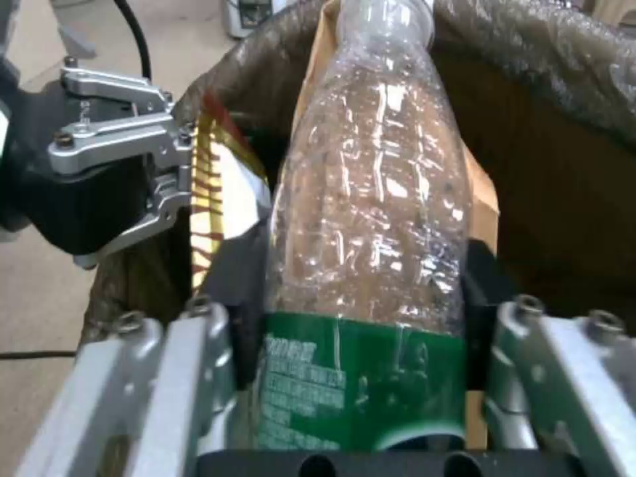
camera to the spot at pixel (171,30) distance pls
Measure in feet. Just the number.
5.8
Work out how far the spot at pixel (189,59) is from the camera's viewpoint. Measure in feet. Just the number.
5.0
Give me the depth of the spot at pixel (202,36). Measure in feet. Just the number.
5.6
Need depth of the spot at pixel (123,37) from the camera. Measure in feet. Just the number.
5.7
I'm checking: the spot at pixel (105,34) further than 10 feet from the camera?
no
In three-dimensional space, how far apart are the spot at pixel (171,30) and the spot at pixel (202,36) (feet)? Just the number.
0.7
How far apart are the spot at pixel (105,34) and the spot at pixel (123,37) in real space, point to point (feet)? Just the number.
0.4
